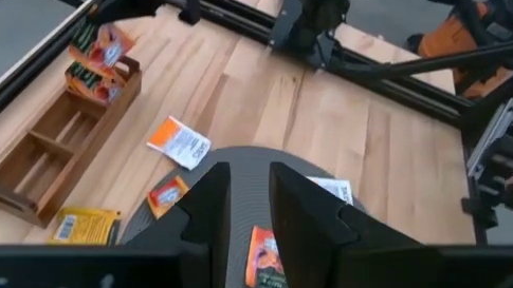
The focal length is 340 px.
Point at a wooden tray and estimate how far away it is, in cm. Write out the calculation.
Pixel: (30, 181)
Opposite edges: (3, 209), (140, 71)
Span in the image = sqrt((140 - 3)**2 + (209 - 71)**2) = 194 px
Physical span ~ 24.3 cm
Distance = focal length * physical span / span in the image = 340 * 24.3 / 194 = 42.6 cm
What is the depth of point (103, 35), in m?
0.422
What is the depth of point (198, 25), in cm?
66.6
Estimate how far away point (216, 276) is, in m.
0.070
